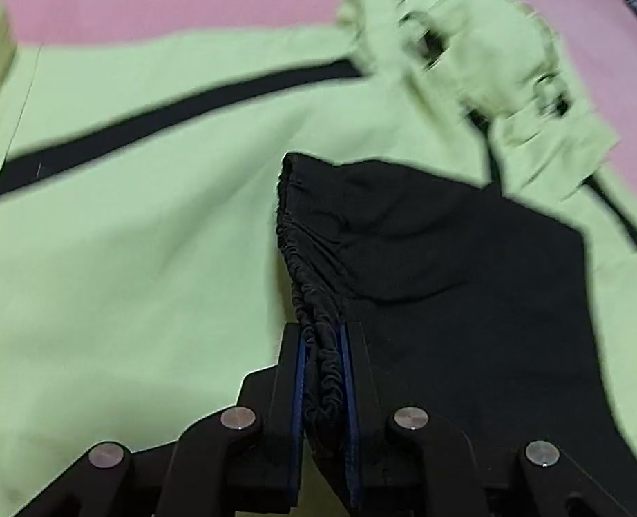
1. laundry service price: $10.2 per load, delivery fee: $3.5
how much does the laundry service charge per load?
it charges $10.2 per load.
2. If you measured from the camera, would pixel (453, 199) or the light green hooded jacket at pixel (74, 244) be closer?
The light green hooded jacket at pixel (74, 244).
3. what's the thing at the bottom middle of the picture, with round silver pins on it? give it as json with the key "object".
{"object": "robot gripper"}
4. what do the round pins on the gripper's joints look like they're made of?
they look like they're made of metal.
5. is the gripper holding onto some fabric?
yes, it has a gathered edge of fabric pinched between its fingers.
